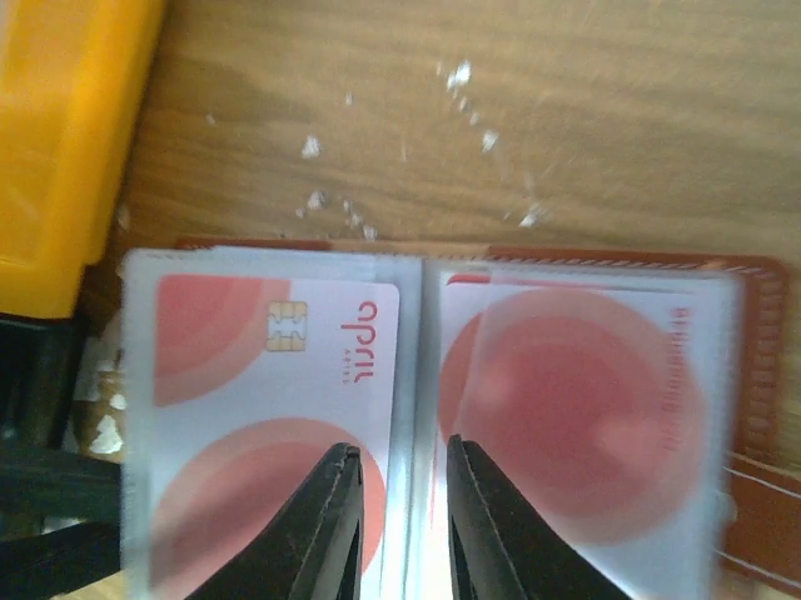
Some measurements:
**To fix the centring error on the yellow bin near (x=63, y=139), should the camera be rotated right or left?**
left

**Would the centre of the photo get closer to the yellow bin near (x=63, y=139) if the yellow bin near (x=63, y=139) were nudged slightly rightward?**
yes

